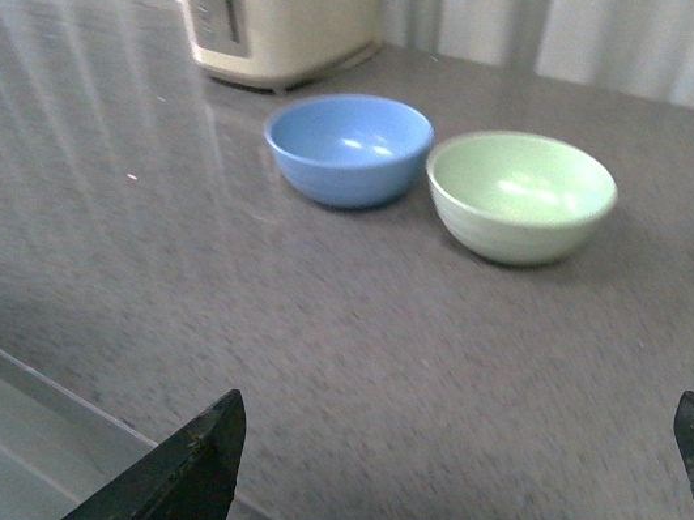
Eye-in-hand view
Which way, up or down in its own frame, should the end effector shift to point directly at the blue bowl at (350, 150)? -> Down
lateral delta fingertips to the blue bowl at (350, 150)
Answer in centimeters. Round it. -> Left: 6 centimeters
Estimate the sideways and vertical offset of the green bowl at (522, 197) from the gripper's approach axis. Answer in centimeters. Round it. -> Right: 9 centimeters and down: 8 centimeters
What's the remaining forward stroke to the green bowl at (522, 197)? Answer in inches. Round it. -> 13 inches
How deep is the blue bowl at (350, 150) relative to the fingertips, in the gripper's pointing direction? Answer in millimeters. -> 401 millimeters
